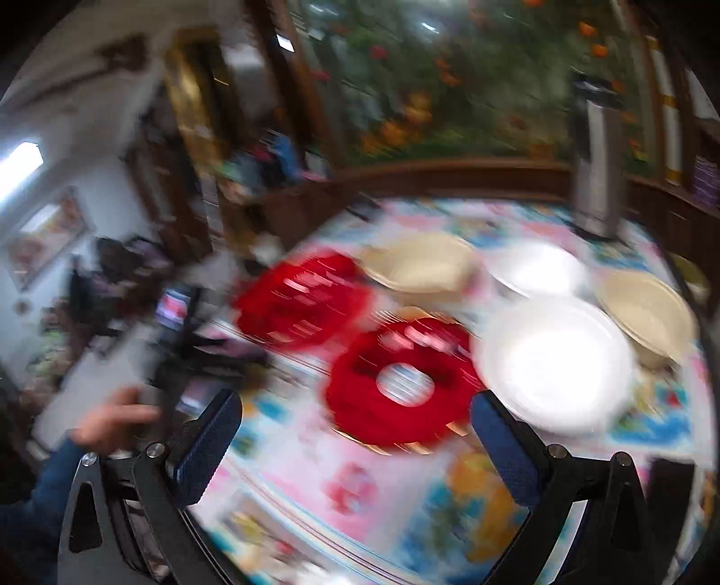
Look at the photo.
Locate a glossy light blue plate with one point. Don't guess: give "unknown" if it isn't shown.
unknown
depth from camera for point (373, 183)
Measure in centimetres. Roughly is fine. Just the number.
144
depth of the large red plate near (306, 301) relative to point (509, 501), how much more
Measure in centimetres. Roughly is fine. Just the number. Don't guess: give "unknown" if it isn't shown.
27
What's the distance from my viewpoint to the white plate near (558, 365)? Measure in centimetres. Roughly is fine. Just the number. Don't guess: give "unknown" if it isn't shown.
22
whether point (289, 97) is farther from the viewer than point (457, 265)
yes
